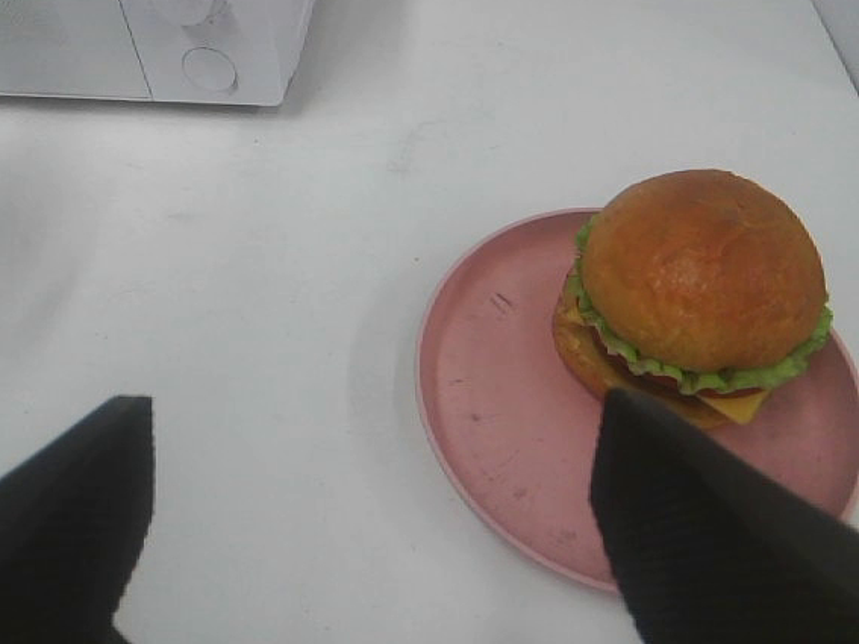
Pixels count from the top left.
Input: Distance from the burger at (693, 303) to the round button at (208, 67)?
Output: About 13.2 in.
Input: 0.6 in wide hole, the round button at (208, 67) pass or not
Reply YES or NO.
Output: NO.
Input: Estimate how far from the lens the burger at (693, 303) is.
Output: About 12.4 in.
